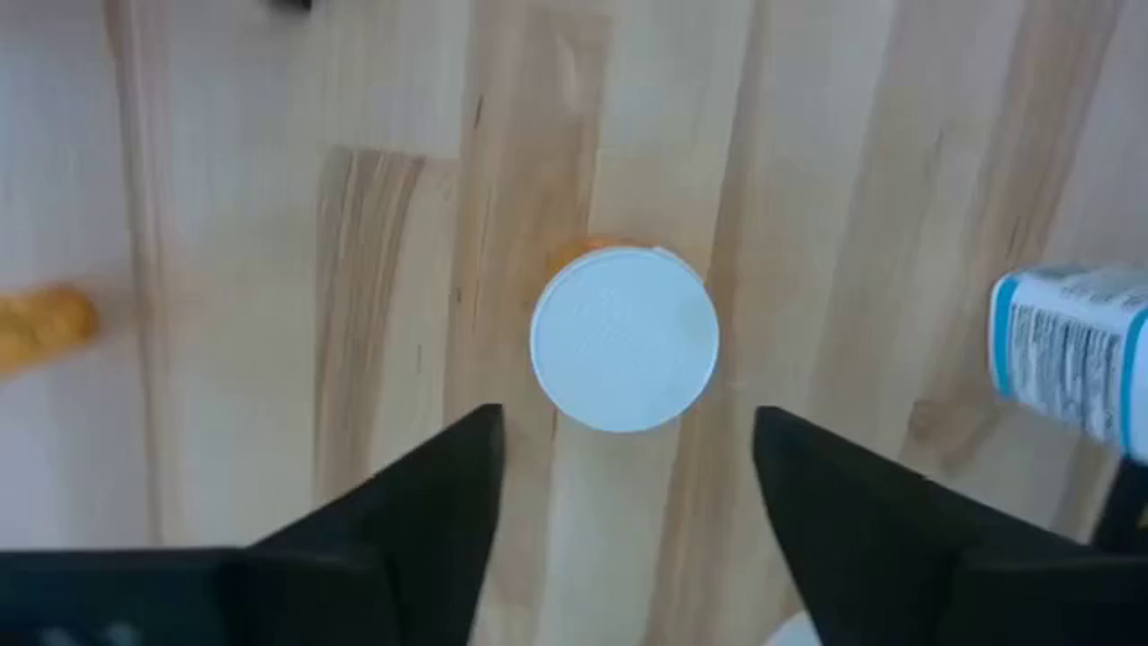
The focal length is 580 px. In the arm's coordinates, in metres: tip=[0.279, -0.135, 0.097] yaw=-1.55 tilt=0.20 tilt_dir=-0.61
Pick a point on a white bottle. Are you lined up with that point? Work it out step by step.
White bottle: pixel (1069, 311)
Where the gripper would land: (607, 386)
Error right in the image ≈ 0.146 m
Error up in the image ≈ 0.011 m
Image right, in the arm's axes = (cos(yaw), sin(yaw)) = (cos(-1.55), sin(-1.55)) = (0.021, -1.000)
Image up, in the arm's axes = (-sin(yaw), cos(yaw)) = (1.000, 0.021)
Move = error right × image right + error up × image up = 0.146 × (0.021, -1.000) + 0.011 × (1.000, 0.021) = (0.014, -0.146) m
New position = tip + move = (0.279, -0.135) + (0.014, -0.146) = (0.293, -0.281) m
Length of the move = √(0.014² + (-0.146)²) = 0.147 m
Lined up (within 0.02 m)? 0.147 ≥ 0.02, so no
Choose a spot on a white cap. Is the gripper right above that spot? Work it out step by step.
White cap: pixel (623, 325)
Where the gripper would land: (607, 386)
Error right in the image ≈ 0.003 m
Error up in the image ≈ 0.015 m
Image right, in the arm's axes = (cos(yaw), sin(yaw)) = (cos(-1.55), sin(-1.55)) = (0.021, -1.000)
Image up, in the arm's axes = (-sin(yaw), cos(yaw)) = (1.000, 0.021)
Move = error right × image right + error up × image up = 0.003 × (0.021, -1.000) + 0.015 × (1.000, 0.021) = (0.015, -0.003) m
New position = tip + move = (0.279, -0.135) + (0.015, -0.003) = (0.294, -0.138) m
Length of the move = √(0.015² + (-0.003)²) = 0.015 m
Lined up (within 0.02 m)? 0.015 < 0.02, so yes
